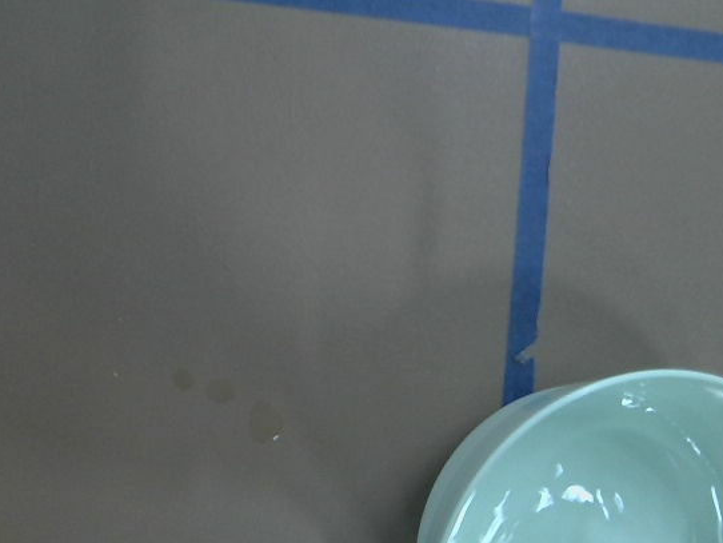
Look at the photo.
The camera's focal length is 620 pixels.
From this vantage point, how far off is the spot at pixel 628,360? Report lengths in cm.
about 19.6 cm

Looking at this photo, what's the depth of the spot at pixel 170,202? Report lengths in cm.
about 18.5 cm

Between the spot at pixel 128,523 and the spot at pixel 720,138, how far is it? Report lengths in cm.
about 22.1 cm

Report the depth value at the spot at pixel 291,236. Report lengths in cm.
about 18.8 cm

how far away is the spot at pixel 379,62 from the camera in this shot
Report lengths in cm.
about 19.1 cm

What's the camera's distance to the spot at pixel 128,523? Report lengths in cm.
about 18.3 cm

